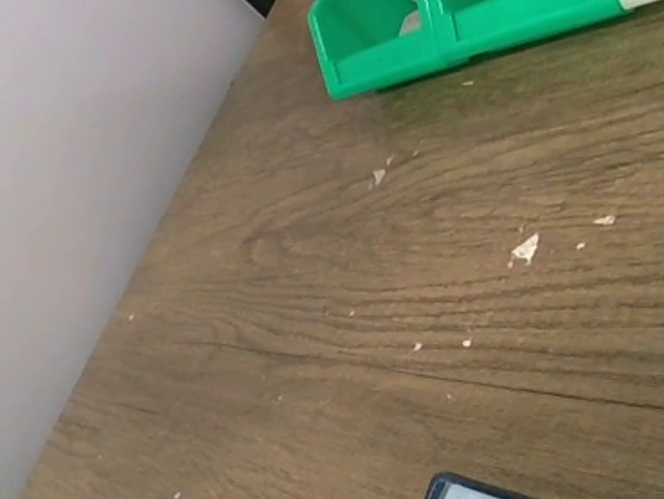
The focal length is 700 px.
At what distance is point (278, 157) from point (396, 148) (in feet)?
0.535

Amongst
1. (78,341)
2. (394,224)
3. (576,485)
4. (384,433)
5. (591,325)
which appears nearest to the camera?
(576,485)

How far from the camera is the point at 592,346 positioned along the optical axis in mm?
317

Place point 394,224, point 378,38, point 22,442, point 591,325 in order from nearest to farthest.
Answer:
point 591,325, point 394,224, point 378,38, point 22,442

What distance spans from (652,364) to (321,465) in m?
0.187

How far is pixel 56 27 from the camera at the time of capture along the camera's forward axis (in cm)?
78.1

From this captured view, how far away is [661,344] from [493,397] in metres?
0.079

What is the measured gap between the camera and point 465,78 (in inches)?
19.89

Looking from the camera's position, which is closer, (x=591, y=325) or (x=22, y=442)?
(x=591, y=325)

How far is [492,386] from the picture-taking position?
343mm

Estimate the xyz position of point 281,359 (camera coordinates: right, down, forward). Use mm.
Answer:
(-35, 75, 476)

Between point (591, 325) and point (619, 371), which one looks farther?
point (591, 325)

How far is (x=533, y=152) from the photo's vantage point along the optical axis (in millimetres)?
415

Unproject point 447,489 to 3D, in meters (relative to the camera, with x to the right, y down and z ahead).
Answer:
(0.053, 0.110, 0.319)

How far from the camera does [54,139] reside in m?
0.771

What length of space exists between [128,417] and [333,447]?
0.864 ft

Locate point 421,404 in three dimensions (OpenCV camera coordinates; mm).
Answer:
(47, 82, 368)

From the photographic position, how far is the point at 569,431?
0.302 metres

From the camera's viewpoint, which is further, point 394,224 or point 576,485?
point 394,224

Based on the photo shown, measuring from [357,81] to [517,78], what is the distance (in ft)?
0.423

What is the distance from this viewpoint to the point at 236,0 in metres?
0.943

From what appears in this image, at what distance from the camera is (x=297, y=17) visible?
0.809m

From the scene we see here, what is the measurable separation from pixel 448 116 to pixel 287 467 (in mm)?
258
